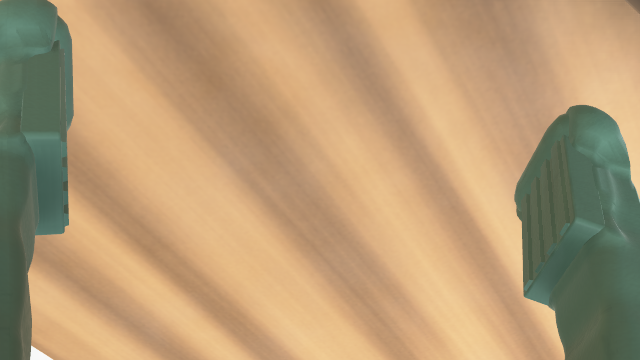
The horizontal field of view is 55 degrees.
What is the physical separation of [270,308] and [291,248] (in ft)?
0.122

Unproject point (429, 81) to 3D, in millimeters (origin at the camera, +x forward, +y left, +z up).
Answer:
(194, -35, 31)

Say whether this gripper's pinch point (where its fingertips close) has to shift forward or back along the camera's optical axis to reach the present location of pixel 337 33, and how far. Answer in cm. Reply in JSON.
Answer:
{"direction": "forward", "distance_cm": 4.8}

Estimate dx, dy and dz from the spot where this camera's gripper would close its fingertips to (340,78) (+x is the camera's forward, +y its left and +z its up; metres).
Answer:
(0.057, -0.007, 0.017)

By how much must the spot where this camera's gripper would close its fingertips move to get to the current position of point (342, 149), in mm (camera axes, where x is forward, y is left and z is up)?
(74, -9, -5)

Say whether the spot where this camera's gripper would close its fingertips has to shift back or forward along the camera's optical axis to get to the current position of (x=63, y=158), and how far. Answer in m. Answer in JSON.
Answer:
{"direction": "back", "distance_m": 0.037}

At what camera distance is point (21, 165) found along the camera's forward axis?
0.088 metres

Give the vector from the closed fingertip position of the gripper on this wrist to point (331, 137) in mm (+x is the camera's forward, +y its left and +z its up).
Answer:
(71, -5, -1)

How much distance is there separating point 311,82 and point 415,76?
0.033 metres

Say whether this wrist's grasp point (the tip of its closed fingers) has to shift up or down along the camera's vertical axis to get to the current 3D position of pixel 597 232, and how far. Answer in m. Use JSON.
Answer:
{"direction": "down", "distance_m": 0.025}

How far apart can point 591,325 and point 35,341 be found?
246 millimetres

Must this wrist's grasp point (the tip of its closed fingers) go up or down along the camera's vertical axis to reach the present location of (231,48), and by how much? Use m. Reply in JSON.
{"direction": "up", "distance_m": 0.024}

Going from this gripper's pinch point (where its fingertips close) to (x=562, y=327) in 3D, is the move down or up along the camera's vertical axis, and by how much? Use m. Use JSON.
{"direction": "down", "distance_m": 0.041}

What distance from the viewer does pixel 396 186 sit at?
220 mm

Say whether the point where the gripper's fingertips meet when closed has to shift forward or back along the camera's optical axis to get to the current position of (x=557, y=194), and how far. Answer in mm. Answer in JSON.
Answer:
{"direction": "back", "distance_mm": 17}

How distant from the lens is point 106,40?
0.596ft

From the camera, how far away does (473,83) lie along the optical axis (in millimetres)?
195

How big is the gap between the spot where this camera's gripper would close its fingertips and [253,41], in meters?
0.058

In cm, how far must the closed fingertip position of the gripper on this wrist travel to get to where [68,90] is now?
5.1

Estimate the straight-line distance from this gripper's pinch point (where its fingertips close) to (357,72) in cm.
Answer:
6.0
